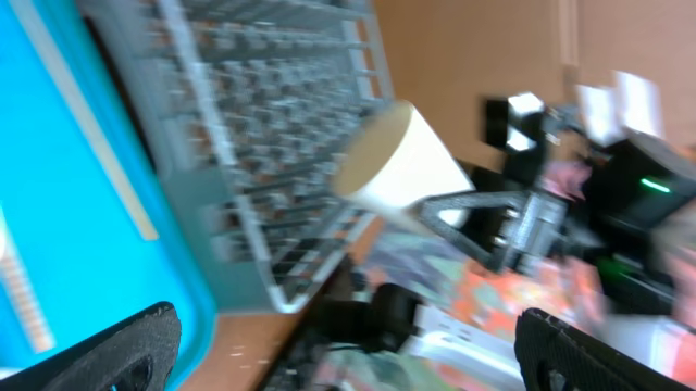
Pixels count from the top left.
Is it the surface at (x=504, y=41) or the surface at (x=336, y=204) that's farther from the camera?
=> The surface at (x=504, y=41)
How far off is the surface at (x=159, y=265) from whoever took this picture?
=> 0.338 meters
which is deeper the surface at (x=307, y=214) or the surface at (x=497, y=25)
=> The surface at (x=497, y=25)
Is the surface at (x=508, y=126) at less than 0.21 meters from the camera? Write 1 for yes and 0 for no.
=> 0
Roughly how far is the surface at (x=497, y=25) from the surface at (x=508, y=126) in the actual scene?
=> 0.599 meters
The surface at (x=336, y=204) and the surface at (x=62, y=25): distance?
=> 0.389 meters
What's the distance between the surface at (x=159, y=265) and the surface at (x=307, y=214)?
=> 0.229 meters
